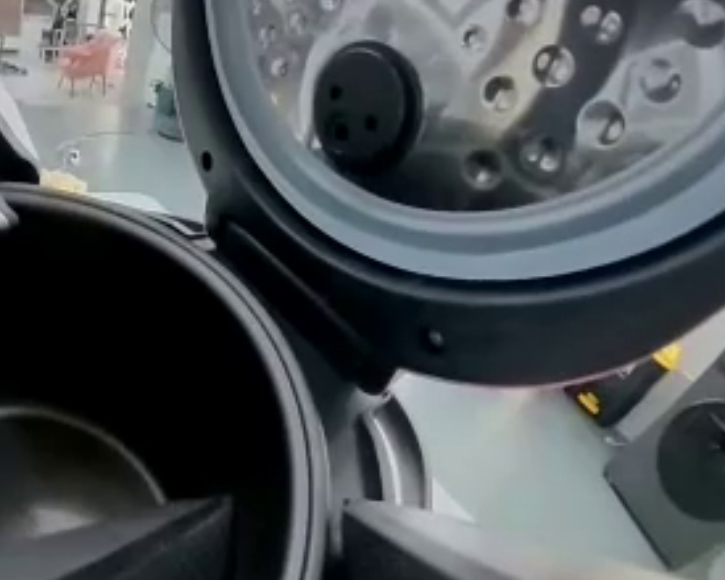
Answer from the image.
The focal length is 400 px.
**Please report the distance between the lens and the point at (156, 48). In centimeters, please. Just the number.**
356

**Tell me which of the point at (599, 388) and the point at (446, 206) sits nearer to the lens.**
point at (446, 206)

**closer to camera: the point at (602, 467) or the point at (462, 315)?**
point at (462, 315)

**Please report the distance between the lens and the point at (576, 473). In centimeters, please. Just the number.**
166

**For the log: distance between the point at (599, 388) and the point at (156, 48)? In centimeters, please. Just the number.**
490

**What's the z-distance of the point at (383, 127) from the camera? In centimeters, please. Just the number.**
13

